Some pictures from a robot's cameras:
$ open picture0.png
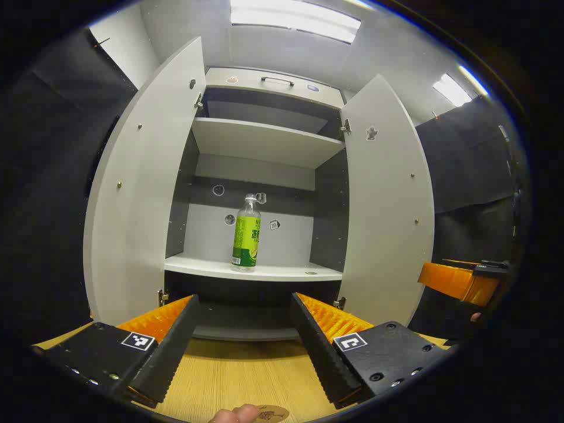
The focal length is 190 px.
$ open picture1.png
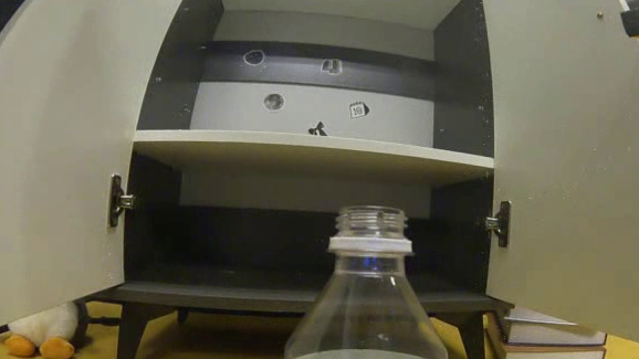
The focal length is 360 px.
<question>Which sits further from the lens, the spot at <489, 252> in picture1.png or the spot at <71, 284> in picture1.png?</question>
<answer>The spot at <489, 252> in picture1.png.</answer>
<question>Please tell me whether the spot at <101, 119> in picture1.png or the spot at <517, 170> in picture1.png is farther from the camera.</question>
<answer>The spot at <517, 170> in picture1.png.</answer>
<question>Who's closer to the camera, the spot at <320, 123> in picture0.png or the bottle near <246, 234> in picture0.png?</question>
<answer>The bottle near <246, 234> in picture0.png.</answer>
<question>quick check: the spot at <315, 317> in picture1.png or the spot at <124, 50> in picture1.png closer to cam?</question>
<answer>The spot at <315, 317> in picture1.png.</answer>
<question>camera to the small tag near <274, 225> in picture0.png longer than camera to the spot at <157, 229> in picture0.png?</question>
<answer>Yes.</answer>
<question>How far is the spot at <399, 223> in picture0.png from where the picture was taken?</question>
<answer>0.308 meters.</answer>
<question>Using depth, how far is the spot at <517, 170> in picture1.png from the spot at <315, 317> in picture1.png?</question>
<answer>0.336 meters.</answer>
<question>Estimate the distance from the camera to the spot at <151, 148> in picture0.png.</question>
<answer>0.224 meters.</answer>
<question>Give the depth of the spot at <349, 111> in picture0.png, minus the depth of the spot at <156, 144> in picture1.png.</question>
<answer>0.111 meters.</answer>
